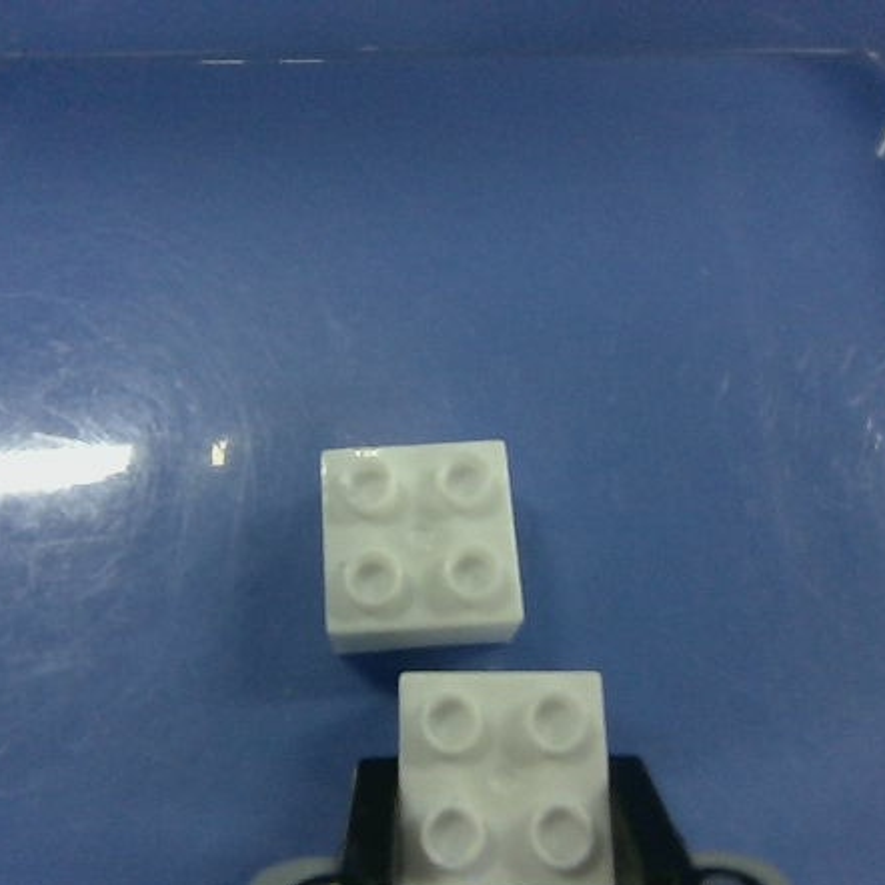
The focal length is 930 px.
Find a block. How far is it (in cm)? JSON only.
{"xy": [503, 751], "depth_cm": 14.2}
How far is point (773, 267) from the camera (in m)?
0.20
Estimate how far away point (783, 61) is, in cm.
21.9
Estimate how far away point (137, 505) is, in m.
0.17
